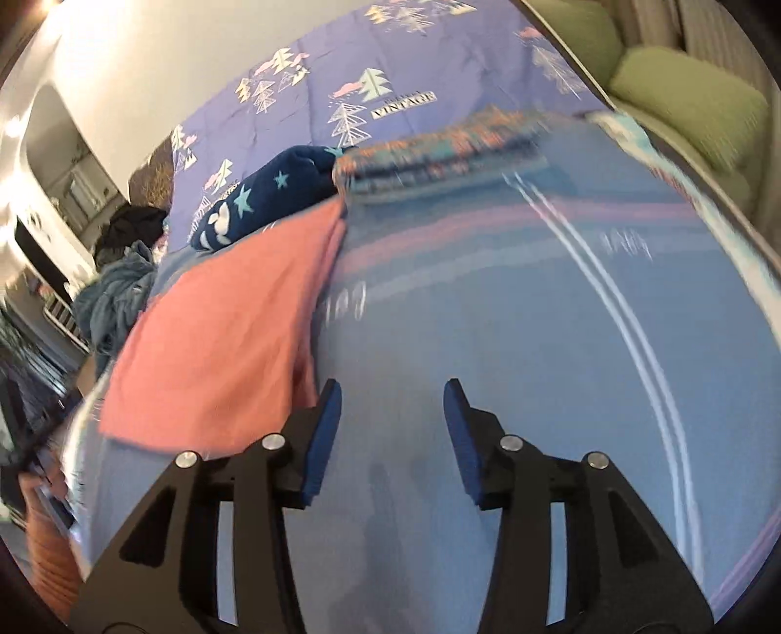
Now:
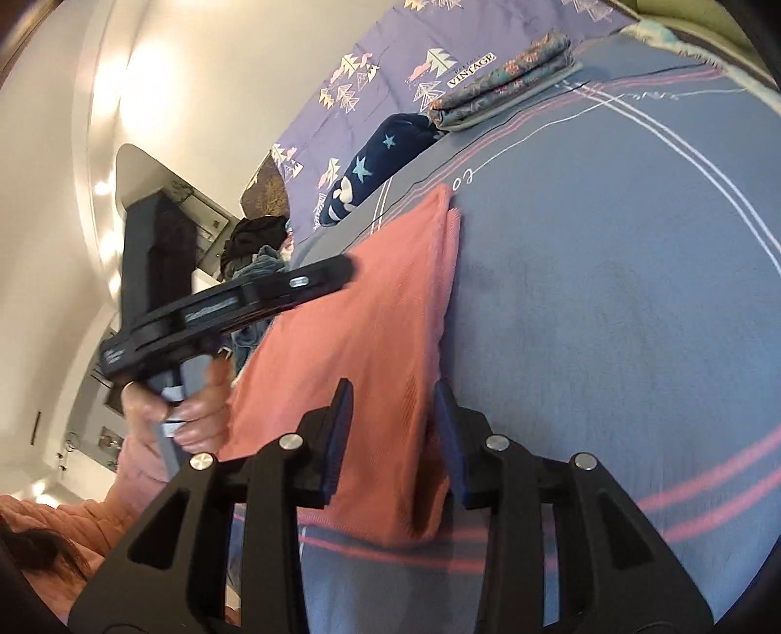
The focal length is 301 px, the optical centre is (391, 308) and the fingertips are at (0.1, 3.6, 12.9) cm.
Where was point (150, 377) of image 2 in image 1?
out of view
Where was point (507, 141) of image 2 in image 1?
[425, 258]
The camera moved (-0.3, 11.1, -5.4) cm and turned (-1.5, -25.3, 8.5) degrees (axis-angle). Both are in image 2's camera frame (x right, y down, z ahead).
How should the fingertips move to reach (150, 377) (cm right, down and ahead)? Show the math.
In image 1: out of view, so can't triangulate
Depth by eye ≈ 14.7 cm
Right of the camera ≈ -15.9 cm
Down from the camera ≈ 4.6 cm
From the fingertips = (right, down, depth) - fingertips = (-15.9, 4.6, 14.7) - (0.1, 3.6, 12.9) = (-16.0, 1.0, 1.8) cm
Would the fingertips close on that exact spot? no
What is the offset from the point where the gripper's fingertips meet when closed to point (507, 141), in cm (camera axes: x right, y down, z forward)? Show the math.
In image 1: (425, 258)
Lens distortion: too large to triangulate
Depth by eye ≈ 24.5 cm
Right of the camera ≈ 11.4 cm
Down from the camera ≈ -16.4 cm
From the fingertips = (right, down, depth) - fingertips = (11.4, -16.4, 24.5) - (0.1, 3.6, 12.9) = (11.3, -20.0, 11.6) cm
Would the fingertips close on that exact spot? no
